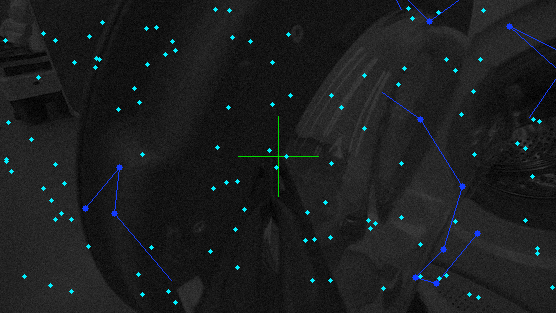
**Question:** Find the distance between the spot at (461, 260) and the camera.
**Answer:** 46.3 centimeters

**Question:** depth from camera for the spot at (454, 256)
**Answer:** 47.0 centimeters

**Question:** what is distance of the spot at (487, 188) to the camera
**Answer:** 40.9 centimeters

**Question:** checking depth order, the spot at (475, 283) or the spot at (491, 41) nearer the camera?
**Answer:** the spot at (491, 41)

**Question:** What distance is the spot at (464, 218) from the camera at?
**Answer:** 44.2 centimeters

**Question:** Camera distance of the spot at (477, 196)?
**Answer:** 41.4 centimeters

